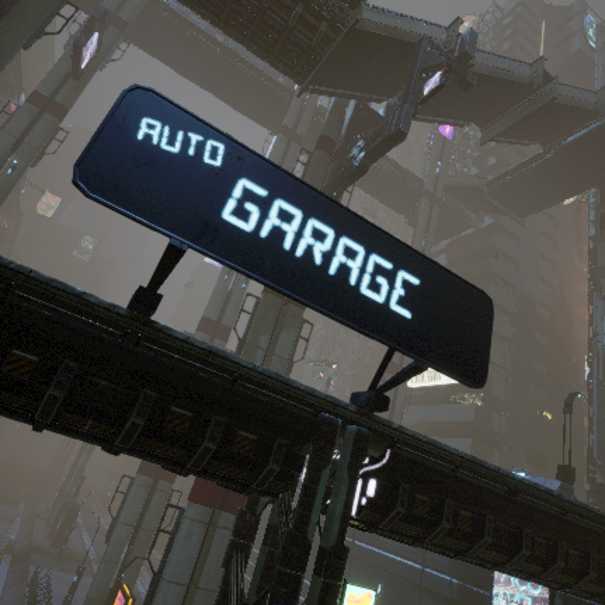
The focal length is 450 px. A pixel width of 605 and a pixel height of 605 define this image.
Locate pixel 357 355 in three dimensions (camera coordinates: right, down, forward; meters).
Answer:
(8.25, 7.77, 67.58)

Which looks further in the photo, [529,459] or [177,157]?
[529,459]

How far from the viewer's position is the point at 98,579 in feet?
80.2

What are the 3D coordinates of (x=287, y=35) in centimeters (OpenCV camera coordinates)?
(-68, -1198, 1953)

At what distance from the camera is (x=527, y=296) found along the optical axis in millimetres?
45974

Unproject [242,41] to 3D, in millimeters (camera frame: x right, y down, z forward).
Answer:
(-2823, -12316, 20539)

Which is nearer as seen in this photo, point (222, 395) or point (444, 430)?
point (222, 395)

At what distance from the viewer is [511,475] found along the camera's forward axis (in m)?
10.3

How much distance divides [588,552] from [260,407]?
409 inches

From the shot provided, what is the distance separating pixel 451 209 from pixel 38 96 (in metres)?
37.7

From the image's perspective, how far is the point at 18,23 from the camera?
59.6 ft

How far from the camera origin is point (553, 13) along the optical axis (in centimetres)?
6019

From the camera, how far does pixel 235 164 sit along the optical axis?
6.99 metres

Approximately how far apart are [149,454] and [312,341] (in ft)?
234

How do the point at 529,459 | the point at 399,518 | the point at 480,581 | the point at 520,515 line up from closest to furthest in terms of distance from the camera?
the point at 399,518 → the point at 520,515 → the point at 480,581 → the point at 529,459

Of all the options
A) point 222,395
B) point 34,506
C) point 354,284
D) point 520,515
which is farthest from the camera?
point 34,506

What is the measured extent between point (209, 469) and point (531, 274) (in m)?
46.9

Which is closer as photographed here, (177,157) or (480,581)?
(177,157)

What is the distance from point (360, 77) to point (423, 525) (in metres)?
21.6

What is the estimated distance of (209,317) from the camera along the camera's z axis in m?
30.3

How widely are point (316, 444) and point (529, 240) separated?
46981mm

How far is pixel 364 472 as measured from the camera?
1025 centimetres

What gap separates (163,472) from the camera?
26.9 m
